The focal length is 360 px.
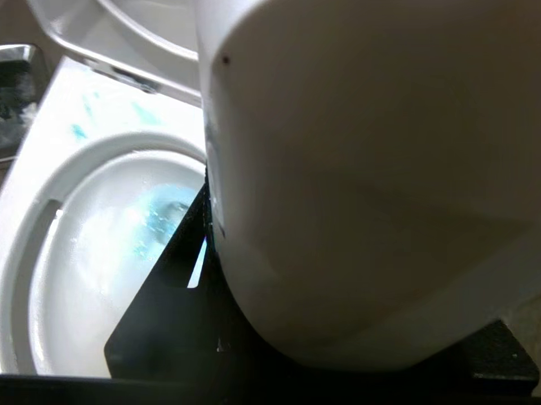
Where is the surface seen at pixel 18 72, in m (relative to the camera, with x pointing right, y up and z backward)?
(-0.475, 0.244, -0.671)

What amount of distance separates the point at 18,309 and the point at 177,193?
28.6 centimetres

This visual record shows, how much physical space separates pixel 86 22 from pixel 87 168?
20.2 centimetres

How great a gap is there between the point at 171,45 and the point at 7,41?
21.97 inches

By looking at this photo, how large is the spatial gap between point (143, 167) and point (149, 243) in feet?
0.470

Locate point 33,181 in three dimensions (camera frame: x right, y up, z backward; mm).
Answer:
(-310, 28, -467)

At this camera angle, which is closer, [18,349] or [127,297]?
[18,349]

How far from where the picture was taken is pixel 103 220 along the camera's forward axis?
58.5 centimetres

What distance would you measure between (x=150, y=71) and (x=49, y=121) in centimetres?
16.0

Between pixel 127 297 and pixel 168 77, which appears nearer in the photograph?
pixel 168 77

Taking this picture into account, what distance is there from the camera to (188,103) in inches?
19.60

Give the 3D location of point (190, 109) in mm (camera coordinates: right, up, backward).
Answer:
(-110, 128, -497)

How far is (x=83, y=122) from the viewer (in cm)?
48.6

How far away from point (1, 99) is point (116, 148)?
0.378 meters

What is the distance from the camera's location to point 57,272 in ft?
1.742

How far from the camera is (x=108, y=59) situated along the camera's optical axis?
0.461 metres

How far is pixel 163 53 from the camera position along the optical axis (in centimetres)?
41.0

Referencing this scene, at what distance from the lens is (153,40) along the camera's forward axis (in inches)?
15.09

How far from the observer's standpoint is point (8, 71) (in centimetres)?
66.1

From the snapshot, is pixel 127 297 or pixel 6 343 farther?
pixel 127 297

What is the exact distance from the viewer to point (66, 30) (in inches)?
17.16
